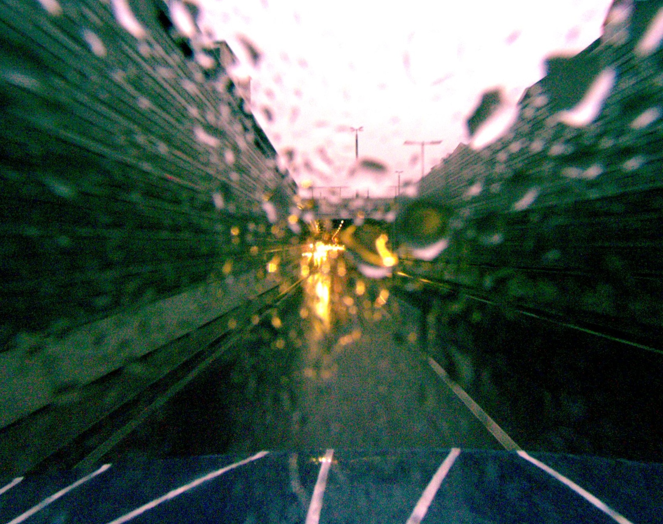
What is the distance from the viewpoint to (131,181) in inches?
208

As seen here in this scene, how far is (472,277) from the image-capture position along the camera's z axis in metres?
14.5

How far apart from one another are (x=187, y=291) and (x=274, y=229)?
1082 centimetres

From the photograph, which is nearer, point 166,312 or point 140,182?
point 140,182

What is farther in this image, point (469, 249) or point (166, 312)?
point (469, 249)

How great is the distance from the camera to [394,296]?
1466 centimetres

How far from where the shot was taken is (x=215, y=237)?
8940 mm

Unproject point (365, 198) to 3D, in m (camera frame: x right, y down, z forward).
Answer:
(2.91, -5.65, 33.10)

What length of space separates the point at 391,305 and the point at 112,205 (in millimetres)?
9167

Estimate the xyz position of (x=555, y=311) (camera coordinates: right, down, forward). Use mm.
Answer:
(5429, 1211, 9093)

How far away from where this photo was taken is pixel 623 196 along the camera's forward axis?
7.06 meters

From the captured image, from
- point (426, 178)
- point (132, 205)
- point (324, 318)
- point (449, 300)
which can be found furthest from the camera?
point (426, 178)

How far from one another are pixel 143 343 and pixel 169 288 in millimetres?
1259

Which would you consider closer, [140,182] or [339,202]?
[140,182]

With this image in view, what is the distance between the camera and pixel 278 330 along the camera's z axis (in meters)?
8.89

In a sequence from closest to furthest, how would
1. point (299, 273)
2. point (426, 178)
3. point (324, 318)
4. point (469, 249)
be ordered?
1. point (324, 318)
2. point (469, 249)
3. point (426, 178)
4. point (299, 273)

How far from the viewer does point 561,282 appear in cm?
875

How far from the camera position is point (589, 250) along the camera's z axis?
8040 millimetres

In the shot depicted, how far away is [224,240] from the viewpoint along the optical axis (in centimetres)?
967

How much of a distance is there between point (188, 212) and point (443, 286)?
1221 cm

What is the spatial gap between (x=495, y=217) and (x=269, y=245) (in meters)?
9.06

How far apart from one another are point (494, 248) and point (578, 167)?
4791mm

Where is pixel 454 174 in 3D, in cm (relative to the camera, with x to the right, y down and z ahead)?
(560, -399, 1710)
